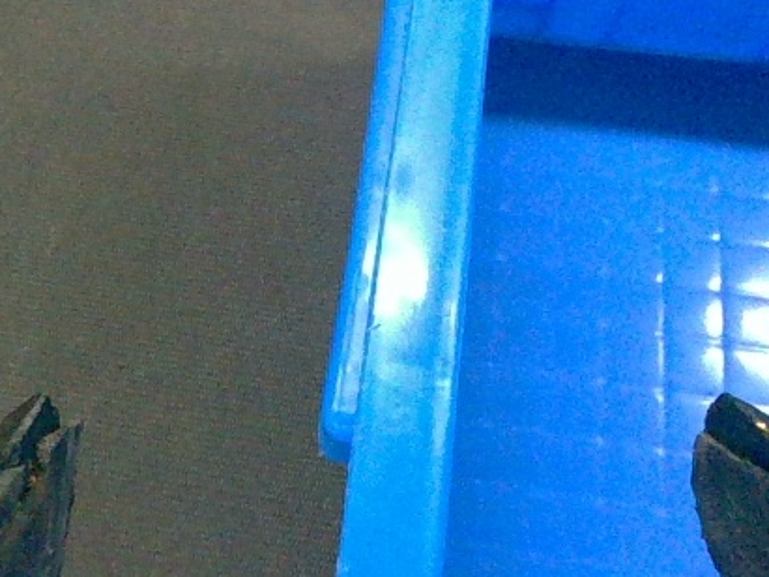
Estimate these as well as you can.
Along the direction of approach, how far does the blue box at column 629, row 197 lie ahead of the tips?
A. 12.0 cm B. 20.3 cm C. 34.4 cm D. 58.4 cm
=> B. 20.3 cm
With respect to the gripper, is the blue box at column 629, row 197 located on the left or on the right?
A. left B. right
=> B. right
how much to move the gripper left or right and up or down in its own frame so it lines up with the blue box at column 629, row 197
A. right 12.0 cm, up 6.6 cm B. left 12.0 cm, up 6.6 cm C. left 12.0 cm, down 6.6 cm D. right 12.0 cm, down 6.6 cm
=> D. right 12.0 cm, down 6.6 cm
